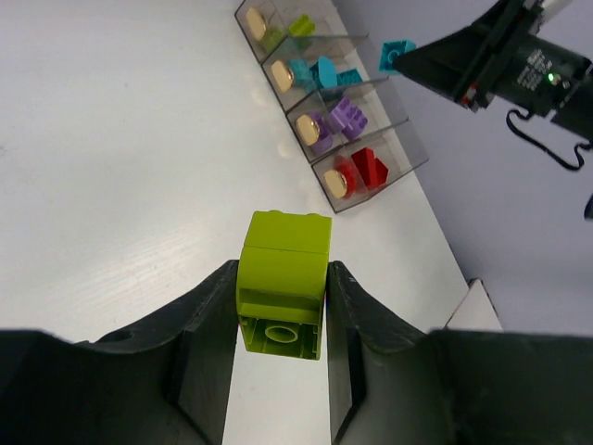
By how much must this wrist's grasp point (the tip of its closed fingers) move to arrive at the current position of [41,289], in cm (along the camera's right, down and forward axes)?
(-18.6, 3.0, 12.4)

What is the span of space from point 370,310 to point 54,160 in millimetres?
316

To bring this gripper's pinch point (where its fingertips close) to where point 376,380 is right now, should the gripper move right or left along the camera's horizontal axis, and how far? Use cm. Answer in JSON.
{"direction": "right", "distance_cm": 1.8}

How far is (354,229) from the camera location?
53.5 centimetres

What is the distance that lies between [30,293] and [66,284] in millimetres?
24

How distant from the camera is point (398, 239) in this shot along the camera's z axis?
1.974 feet

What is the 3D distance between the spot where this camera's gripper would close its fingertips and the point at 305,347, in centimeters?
3.5

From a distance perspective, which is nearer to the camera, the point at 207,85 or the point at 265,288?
the point at 265,288

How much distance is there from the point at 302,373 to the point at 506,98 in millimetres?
345

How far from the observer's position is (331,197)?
508 mm

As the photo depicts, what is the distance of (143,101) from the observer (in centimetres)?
37.4

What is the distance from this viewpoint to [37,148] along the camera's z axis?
0.299m

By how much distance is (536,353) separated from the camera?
1.30 inches

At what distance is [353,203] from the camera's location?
490 mm

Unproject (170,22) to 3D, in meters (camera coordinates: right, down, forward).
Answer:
(-0.146, -0.244, 0.426)

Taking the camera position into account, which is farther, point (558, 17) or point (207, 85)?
point (558, 17)

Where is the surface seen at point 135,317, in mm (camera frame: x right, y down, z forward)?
(-135, 77, 311)

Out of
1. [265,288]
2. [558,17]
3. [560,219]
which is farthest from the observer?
[560,219]

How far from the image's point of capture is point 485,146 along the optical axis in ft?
2.164

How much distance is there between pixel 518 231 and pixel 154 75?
0.662 m

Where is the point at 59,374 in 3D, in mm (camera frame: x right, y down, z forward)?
(-27, 17, 41)

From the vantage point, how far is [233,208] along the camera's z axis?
40.9cm

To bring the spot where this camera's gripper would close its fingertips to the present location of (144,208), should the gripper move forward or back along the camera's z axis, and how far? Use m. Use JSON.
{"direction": "forward", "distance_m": 0.194}

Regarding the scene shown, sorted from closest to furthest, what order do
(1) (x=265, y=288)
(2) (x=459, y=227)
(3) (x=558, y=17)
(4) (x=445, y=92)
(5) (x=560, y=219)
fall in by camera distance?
(1) (x=265, y=288)
(4) (x=445, y=92)
(3) (x=558, y=17)
(5) (x=560, y=219)
(2) (x=459, y=227)

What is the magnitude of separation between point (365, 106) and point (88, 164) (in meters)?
0.488

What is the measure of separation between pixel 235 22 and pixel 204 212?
0.294 metres

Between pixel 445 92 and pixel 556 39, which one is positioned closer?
pixel 445 92
